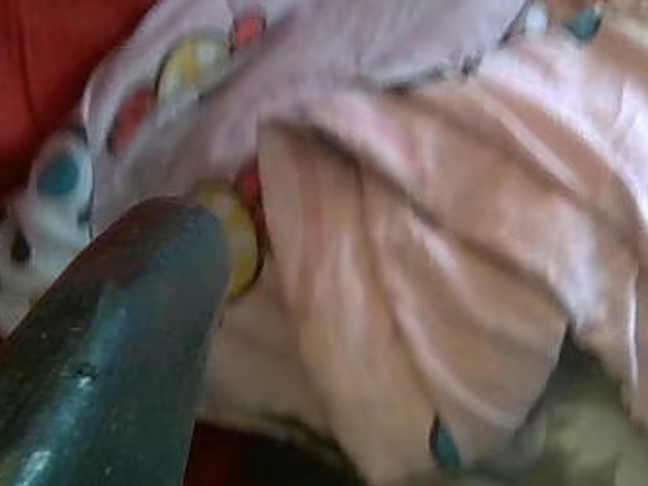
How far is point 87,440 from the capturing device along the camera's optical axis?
0.065 meters

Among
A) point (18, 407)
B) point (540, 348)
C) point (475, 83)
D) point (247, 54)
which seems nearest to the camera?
point (18, 407)

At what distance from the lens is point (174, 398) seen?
8.4cm

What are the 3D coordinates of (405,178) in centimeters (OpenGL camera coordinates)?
(4.3, 3.3, -40.3)

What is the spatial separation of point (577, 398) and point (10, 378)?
0.374 meters

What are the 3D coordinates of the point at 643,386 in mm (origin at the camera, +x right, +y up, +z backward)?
(156, -71, -370)

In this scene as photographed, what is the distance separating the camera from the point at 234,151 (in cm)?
44.9

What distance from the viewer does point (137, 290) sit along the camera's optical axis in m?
0.078

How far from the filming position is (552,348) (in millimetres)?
371

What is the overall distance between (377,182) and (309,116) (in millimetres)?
52

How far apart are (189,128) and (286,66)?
0.068 metres

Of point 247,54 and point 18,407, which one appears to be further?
point 247,54

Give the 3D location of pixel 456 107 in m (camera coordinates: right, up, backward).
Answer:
(0.071, 0.073, -0.415)

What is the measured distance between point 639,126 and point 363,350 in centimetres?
19.9

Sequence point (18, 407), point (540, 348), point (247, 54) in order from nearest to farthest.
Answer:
point (18, 407)
point (540, 348)
point (247, 54)

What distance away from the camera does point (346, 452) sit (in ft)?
1.289

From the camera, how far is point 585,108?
426 millimetres

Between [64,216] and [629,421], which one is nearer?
[629,421]

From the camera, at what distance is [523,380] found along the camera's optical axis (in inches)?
14.72

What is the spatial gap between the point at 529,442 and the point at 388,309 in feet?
0.354

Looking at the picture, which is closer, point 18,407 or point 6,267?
point 18,407

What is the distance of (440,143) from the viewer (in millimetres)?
410

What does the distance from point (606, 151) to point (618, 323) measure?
9.0cm
